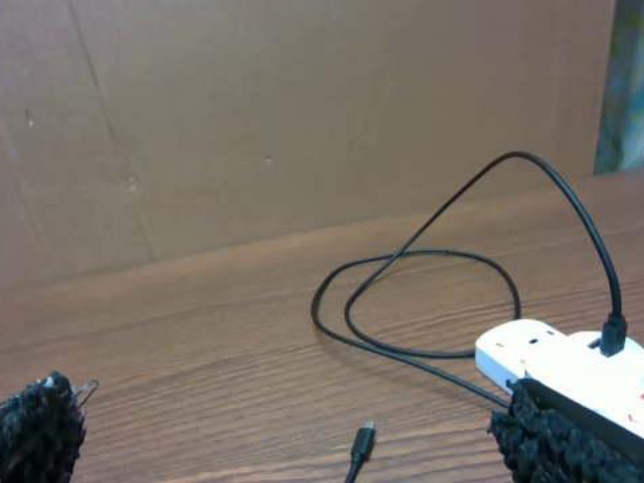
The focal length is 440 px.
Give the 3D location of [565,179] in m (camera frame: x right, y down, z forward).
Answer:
(0.363, -0.093, 0.665)

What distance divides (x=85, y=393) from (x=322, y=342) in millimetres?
223

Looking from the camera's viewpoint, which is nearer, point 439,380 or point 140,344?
point 439,380

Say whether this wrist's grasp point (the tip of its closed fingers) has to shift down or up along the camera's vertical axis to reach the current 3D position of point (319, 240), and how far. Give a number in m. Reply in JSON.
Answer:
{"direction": "up", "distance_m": 0.035}

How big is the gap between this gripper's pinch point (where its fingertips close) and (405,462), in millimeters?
225

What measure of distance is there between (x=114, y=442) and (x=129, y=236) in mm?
348

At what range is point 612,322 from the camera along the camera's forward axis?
0.852 ft

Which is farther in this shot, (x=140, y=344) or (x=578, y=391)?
(x=140, y=344)

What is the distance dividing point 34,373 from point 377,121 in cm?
50.3

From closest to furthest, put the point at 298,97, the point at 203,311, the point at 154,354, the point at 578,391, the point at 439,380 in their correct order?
1. the point at 578,391
2. the point at 439,380
3. the point at 154,354
4. the point at 203,311
5. the point at 298,97

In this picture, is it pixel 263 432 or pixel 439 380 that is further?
pixel 439 380

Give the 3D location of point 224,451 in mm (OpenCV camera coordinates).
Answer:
(-70, 151, 310)

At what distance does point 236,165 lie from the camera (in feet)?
1.952

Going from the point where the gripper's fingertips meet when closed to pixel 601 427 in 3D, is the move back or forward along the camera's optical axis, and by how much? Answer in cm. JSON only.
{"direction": "back", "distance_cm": 2.3}

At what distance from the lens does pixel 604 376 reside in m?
0.252

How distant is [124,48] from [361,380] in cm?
47.6

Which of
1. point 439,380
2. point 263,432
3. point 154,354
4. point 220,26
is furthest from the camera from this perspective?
point 220,26

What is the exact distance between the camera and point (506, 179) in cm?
65.4

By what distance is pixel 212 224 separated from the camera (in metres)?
0.624

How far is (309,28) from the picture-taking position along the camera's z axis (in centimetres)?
53.9

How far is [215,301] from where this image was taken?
499mm

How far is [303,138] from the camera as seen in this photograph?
59.3cm

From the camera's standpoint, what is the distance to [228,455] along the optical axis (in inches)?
12.04

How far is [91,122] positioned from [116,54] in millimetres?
93

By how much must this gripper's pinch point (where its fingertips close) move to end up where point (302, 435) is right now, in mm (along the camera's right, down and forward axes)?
(-9, 106, 219)

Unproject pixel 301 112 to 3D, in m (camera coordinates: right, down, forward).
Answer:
(-0.028, -0.172, 0.578)

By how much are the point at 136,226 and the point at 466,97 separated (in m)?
0.493
